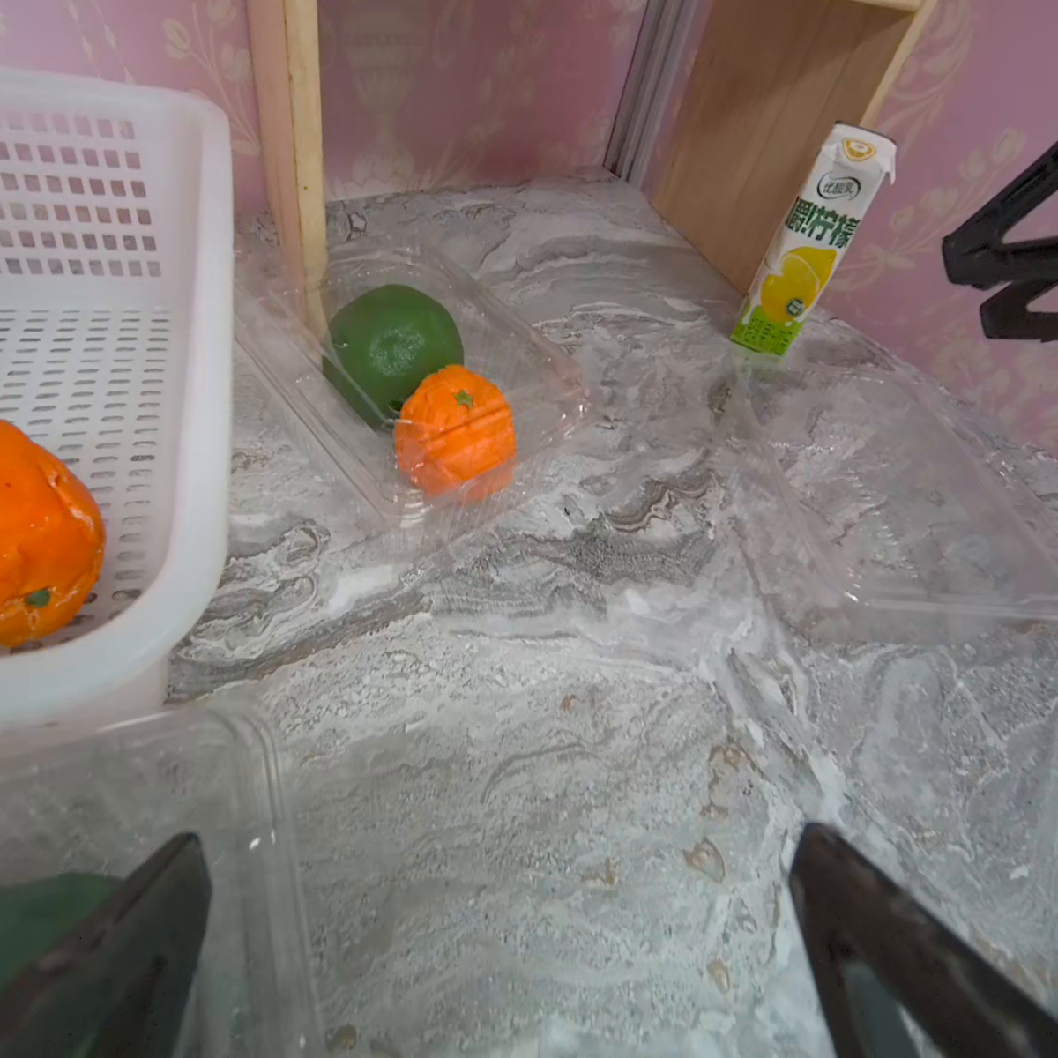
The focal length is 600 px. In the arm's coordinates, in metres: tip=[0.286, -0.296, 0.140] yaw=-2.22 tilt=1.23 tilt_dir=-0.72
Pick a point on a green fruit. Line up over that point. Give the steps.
Green fruit: pixel (395, 336)
Where the gripper would land: (424, 982)
Offset right in the image ≈ -0.043 m
Offset up in the image ≈ 0.241 m
Image right, in the arm's axes = (cos(yaw), sin(yaw)) = (cos(-2.22), sin(-2.22)) = (-0.605, -0.797)
Image up, in the arm's axes = (-sin(yaw), cos(yaw)) = (0.797, -0.605)
Move = offset right · image right + offset up · image up = -0.043 · (-0.605, -0.797) + 0.241 · (0.797, -0.605) = (0.218, -0.112) m
Target = tip + move = (0.286, -0.296) + (0.218, -0.112) = (0.504, -0.408) m
Distance to move = √(0.218² + (-0.112)²) = 0.245 m
Already lined up (within 0.02 m)? 0.245 ≥ 0.02, so no
